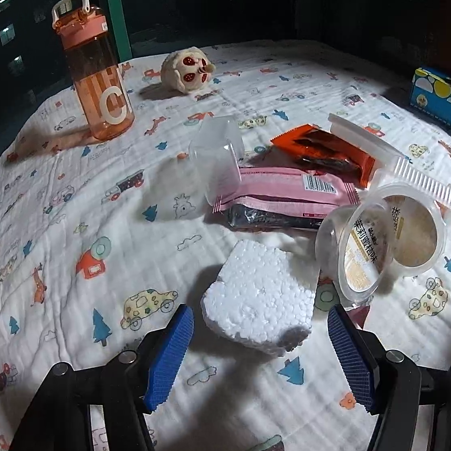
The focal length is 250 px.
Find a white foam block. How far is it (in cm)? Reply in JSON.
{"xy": [259, 292], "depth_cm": 14.3}
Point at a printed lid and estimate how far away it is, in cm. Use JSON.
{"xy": [375, 241], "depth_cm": 16.3}
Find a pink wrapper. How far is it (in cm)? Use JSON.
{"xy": [283, 192], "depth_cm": 19.9}
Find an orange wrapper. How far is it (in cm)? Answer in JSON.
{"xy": [324, 152], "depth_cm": 22.0}
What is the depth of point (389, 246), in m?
0.164
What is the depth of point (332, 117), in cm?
21.4
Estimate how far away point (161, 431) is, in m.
0.117
